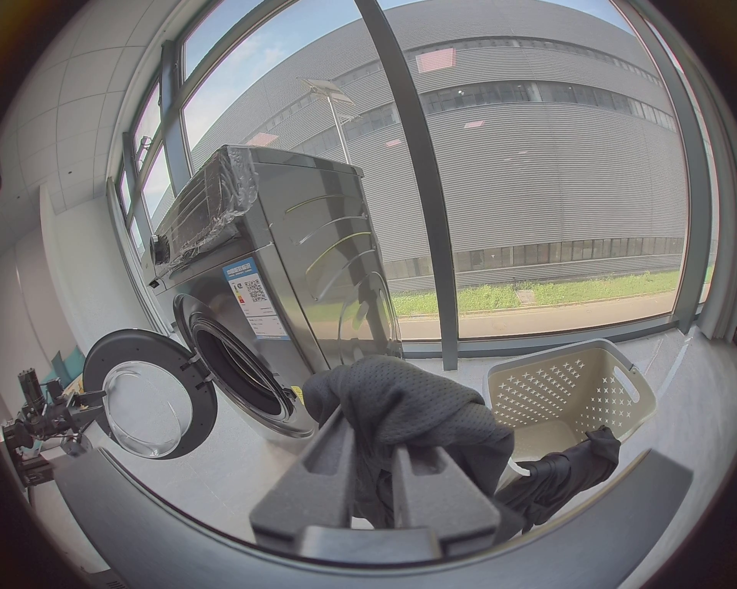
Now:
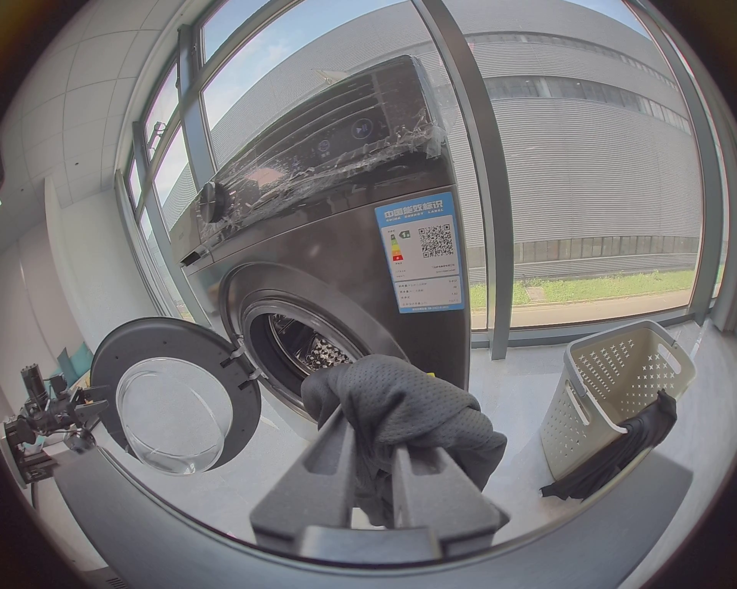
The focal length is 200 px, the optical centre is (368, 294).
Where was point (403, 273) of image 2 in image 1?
[248, 311]
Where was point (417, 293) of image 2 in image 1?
[260, 326]
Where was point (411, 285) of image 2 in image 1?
[255, 320]
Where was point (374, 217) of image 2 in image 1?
[223, 273]
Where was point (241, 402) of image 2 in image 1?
[198, 400]
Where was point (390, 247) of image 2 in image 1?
[236, 294]
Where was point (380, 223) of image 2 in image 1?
[227, 278]
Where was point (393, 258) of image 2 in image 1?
[239, 301]
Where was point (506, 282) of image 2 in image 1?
[448, 295]
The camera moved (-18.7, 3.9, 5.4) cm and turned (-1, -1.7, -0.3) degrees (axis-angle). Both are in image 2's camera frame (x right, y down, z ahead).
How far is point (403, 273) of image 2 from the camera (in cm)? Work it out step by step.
In image 1: (248, 311)
Lens distortion: too large to triangulate
Estimated depth ~ 19.3 cm
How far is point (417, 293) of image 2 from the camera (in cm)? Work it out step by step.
In image 1: (260, 326)
Lens distortion: too large to triangulate
Estimated depth ~ 19.9 cm
